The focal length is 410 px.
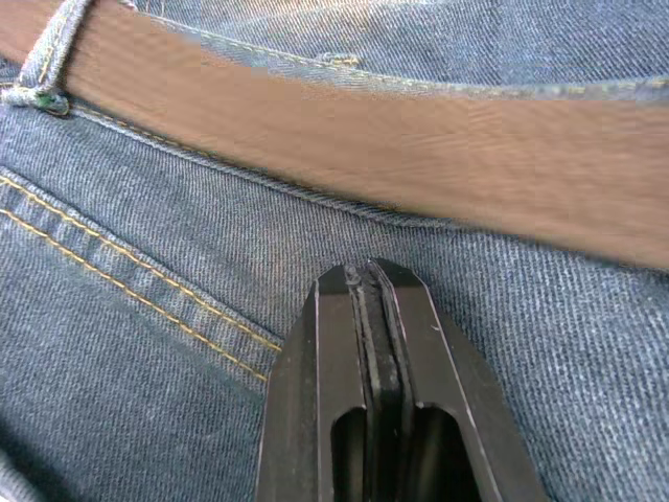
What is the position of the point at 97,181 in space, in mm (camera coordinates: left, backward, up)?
(64, -108, 18)

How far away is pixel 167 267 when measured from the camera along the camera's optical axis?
10.0cm

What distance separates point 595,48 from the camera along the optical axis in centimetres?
9.5

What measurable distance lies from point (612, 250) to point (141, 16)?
0.450ft

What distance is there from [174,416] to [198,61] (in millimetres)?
92

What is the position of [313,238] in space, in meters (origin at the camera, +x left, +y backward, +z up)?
(0.005, -0.101, 0.002)

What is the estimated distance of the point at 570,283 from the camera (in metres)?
0.082

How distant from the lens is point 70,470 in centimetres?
8.5

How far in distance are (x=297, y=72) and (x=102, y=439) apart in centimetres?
10.0

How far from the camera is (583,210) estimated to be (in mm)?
81

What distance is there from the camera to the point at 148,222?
104 mm

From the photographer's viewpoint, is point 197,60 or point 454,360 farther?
point 197,60

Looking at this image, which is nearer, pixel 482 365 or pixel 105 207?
pixel 482 365

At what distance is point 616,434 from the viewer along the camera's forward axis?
0.070 m

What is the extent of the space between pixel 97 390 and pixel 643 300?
116 mm

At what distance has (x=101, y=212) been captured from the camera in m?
0.105

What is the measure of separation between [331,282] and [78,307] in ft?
0.217

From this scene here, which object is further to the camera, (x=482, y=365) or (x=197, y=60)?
(x=197, y=60)

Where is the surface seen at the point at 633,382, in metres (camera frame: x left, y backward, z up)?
(-0.053, -0.072, -0.024)

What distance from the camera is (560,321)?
0.080 meters

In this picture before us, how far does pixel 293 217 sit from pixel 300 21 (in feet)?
0.200
